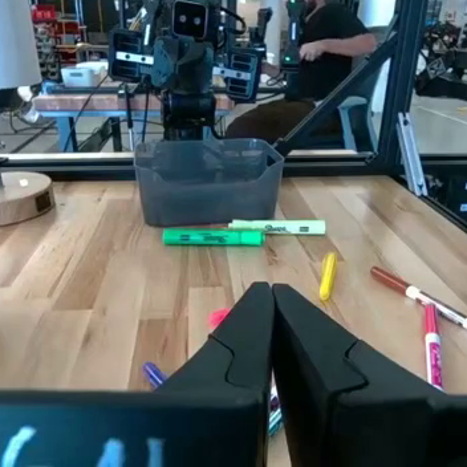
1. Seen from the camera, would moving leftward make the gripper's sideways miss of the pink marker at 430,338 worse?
Yes.
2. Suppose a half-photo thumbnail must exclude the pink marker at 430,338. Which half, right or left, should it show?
Left.
